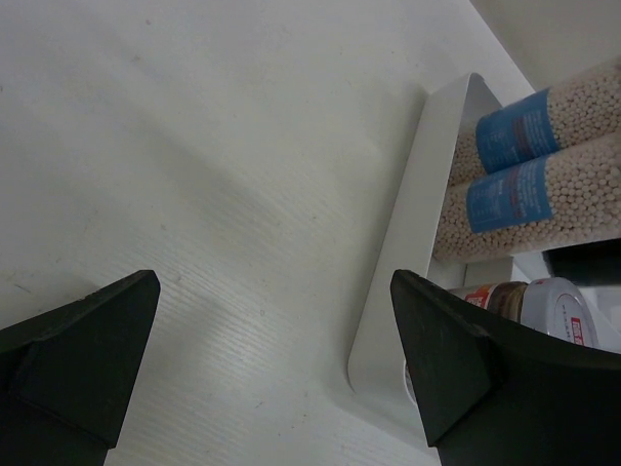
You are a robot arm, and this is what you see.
From the camera, how far is the short jar at x=547, y=306?
~19 cm
what's the side-to-side gap from the fingers to the short jar at x=547, y=306
13 cm to the right
